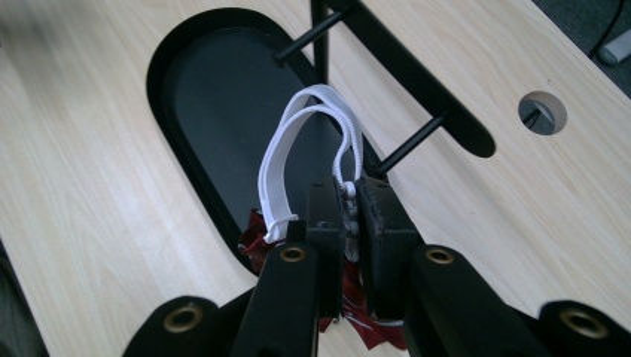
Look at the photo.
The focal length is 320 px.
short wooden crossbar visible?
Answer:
no
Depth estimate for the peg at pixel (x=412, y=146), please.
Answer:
~13.6 centimetres
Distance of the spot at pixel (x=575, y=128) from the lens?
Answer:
~32.3 centimetres
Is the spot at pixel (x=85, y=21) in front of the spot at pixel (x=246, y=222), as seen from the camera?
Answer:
no
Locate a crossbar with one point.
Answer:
(x=424, y=82)
